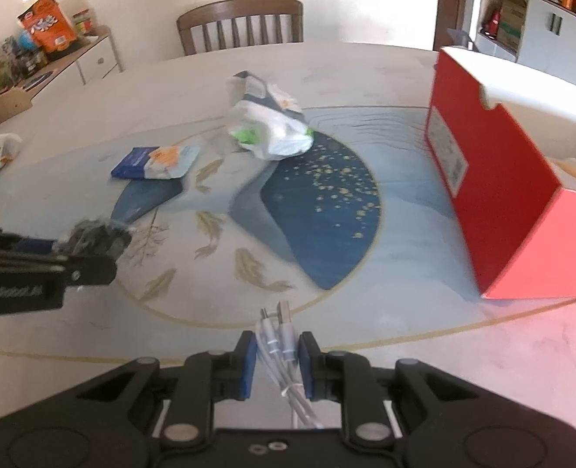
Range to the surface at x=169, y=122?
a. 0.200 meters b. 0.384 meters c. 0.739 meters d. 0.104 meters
b
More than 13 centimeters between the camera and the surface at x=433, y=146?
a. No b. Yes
b
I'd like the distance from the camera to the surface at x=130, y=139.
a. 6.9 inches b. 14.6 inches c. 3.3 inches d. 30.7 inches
b
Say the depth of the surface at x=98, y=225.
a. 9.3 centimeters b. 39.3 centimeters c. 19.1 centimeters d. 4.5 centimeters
c
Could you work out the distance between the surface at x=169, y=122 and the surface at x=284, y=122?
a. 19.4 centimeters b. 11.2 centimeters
a
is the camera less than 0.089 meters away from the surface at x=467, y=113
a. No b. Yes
a
